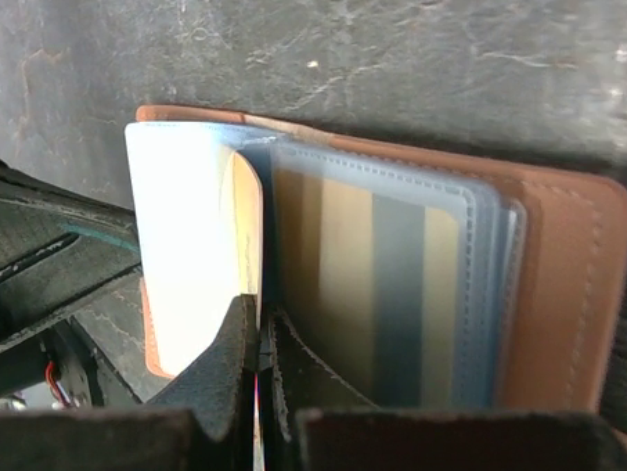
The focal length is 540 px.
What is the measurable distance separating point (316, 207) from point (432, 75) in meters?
0.04

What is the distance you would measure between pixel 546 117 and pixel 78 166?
24.8cm

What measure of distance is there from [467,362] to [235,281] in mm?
78

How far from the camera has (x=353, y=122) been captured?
0.401ft

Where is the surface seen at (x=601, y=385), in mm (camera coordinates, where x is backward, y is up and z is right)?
(-92, -25, 47)

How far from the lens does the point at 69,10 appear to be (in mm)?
232

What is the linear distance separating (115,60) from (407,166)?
149mm

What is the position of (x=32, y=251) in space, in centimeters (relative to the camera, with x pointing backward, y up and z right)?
(-18.6, -0.6, -10.1)

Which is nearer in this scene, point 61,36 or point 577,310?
point 577,310

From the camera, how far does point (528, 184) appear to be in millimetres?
94

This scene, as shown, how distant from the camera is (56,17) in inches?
9.69

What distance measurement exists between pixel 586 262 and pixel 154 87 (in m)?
0.15

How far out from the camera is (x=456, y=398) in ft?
0.37

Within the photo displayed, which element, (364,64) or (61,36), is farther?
(61,36)

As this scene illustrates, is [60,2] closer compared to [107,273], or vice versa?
[107,273]

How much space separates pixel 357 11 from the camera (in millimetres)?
113

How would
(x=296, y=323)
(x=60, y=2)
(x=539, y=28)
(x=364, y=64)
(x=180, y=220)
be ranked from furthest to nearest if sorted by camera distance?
(x=60, y=2) > (x=180, y=220) > (x=296, y=323) > (x=364, y=64) > (x=539, y=28)

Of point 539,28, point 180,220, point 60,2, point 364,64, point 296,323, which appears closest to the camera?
point 539,28

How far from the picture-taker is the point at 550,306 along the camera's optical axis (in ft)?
0.31

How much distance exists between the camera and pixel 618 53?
81 millimetres

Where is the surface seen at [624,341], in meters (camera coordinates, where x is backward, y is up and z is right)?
(-0.090, -0.017, 0.050)

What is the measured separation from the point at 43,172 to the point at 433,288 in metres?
0.30

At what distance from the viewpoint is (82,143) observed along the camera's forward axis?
26.3 cm
